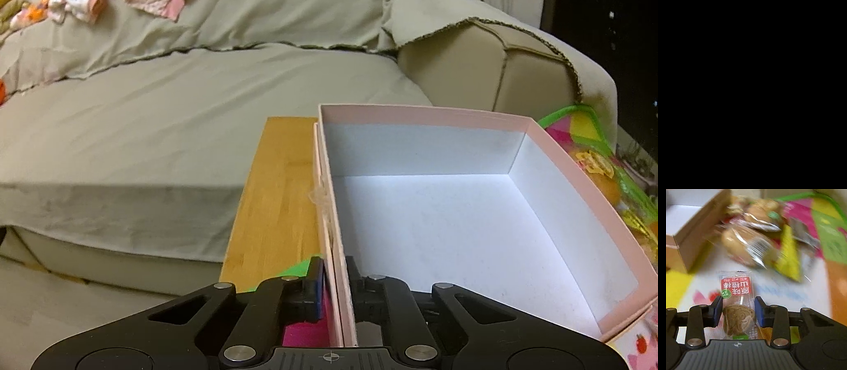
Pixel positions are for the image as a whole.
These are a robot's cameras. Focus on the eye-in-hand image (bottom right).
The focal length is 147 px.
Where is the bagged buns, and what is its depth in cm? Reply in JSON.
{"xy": [745, 244], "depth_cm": 19.3}
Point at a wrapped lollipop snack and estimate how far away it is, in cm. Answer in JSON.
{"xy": [738, 289], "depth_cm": 15.0}
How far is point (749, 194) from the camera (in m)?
0.59
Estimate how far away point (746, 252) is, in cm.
19.2
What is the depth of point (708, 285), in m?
0.20
